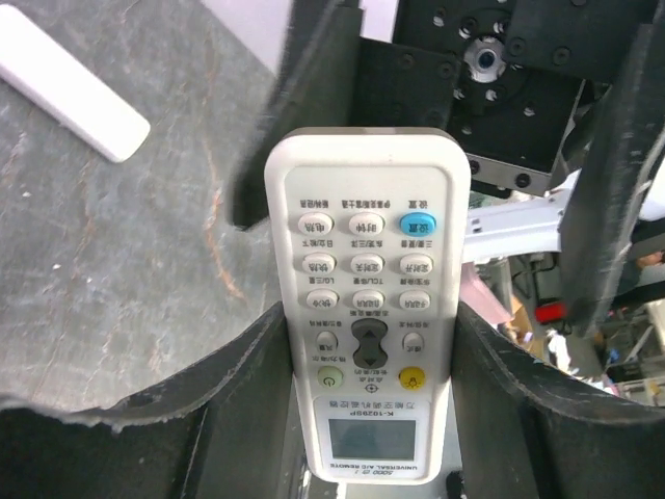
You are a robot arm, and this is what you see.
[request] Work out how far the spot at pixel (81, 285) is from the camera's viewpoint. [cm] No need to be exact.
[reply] ~36 cm.
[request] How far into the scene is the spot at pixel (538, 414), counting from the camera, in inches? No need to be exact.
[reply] ~2 in.
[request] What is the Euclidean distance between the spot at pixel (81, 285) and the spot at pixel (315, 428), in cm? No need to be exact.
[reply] ~29 cm.
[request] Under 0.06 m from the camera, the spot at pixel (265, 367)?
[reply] No.
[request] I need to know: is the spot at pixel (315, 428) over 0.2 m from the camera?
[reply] No.
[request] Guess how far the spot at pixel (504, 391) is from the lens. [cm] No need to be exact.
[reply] ~7 cm.
